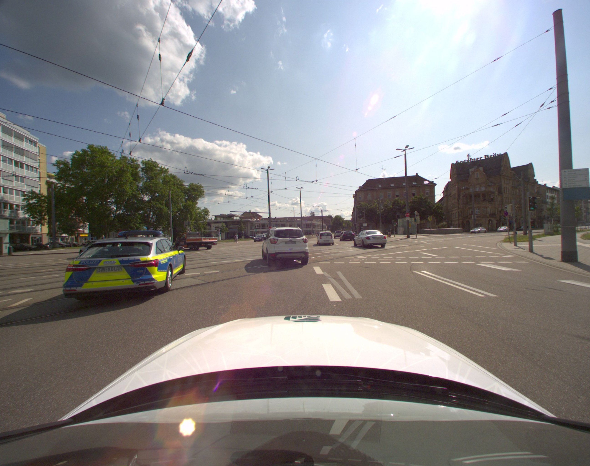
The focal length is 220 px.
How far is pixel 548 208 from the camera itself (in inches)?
1301

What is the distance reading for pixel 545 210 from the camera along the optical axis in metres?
33.3

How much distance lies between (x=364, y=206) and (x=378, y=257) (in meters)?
58.2

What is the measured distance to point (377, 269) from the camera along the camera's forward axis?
27.5ft

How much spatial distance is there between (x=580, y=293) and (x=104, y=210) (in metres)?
58.5

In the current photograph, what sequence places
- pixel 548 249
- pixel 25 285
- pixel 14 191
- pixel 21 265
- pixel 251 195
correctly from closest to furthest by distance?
pixel 25 285
pixel 548 249
pixel 21 265
pixel 251 195
pixel 14 191

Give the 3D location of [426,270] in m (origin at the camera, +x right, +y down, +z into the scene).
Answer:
(4.60, 1.40, 7.96)

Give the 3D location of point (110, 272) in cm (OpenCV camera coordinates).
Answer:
(-382, 81, 447)

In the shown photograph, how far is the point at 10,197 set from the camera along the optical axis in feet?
130

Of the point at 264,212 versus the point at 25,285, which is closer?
the point at 25,285

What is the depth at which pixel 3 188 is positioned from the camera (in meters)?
38.5

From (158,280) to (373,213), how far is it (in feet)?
253

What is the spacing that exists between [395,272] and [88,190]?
208 feet

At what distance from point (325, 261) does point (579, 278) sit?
8.09 metres

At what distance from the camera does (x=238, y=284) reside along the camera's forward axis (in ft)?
21.0

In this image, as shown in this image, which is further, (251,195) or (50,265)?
(251,195)

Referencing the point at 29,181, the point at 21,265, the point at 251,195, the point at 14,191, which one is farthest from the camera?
the point at 29,181

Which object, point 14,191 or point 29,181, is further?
point 29,181

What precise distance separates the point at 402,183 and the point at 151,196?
73.9 m

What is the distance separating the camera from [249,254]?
15.4 meters

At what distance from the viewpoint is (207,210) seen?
65.3 meters

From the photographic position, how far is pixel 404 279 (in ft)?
22.0

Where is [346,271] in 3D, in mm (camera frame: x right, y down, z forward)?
(1700, 1419, 7962)
